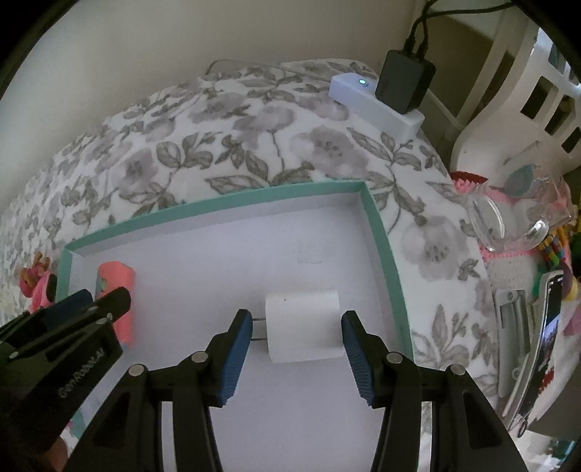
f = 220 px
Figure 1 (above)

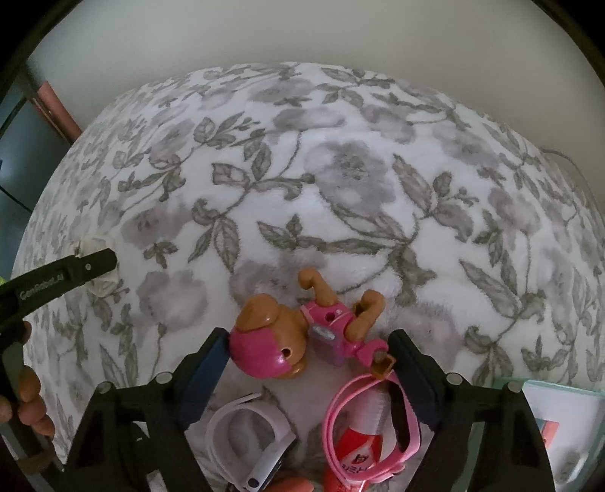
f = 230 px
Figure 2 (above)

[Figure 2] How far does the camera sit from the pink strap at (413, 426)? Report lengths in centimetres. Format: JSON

{"answer_cm": 9.0}

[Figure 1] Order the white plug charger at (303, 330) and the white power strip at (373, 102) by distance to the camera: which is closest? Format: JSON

{"answer": "white plug charger"}

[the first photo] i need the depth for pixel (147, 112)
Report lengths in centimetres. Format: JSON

{"answer_cm": 23.9}

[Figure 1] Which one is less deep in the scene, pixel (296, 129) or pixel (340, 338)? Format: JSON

{"answer": "pixel (340, 338)"}

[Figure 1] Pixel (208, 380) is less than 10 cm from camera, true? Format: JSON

{"answer": true}

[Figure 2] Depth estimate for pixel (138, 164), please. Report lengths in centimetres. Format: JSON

{"answer_cm": 20.1}

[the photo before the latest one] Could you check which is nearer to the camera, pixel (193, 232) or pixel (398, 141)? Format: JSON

{"answer": "pixel (193, 232)"}

